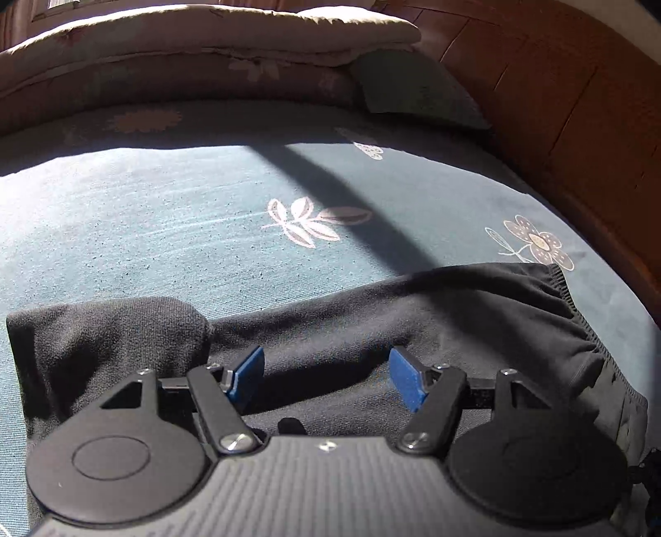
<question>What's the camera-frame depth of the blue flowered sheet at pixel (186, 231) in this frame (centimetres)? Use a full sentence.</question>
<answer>In camera coordinates, the blue flowered sheet at pixel (186, 231) has a depth of 25.1 cm.</answer>
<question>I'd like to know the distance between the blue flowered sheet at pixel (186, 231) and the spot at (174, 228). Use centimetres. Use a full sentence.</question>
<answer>The actual distance between the blue flowered sheet at pixel (186, 231) and the spot at (174, 228) is close to 1.3 cm.</answer>
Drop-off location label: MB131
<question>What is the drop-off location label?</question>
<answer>The drop-off location label is MB131.</answer>
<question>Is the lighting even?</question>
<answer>No, strong sunlight leaves some areas bright and others in deep shadow.</answer>
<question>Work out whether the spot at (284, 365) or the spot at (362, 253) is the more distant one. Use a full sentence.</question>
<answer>Between the spot at (284, 365) and the spot at (362, 253), the greater distance from the camera belongs to the spot at (362, 253).</answer>
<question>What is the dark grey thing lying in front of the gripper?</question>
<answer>It is a soft piece of cloth, possibly a garment.</answer>
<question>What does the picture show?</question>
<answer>A gripper is held over a dark grey piece of fabric lying on a bed with a light blue flowered cover, with bedding piled at the far side.</answer>
